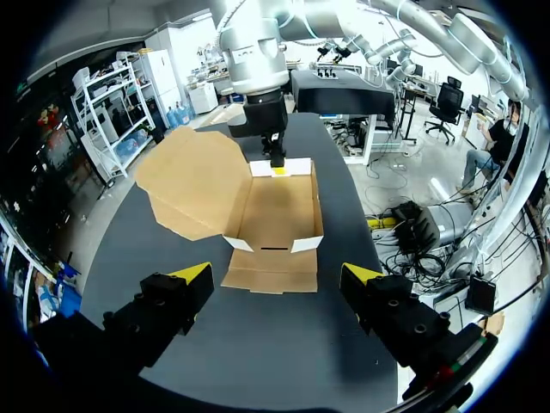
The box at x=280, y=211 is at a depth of three hundred thirty-nine millimetres.
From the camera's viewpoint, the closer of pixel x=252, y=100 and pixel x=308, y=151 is pixel x=252, y=100.
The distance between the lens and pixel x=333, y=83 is one thousand one hundred thirty-nine millimetres.
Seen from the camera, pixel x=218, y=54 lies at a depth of three thousand four hundred thirty-four millimetres.
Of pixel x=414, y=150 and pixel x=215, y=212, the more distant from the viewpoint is pixel x=414, y=150.
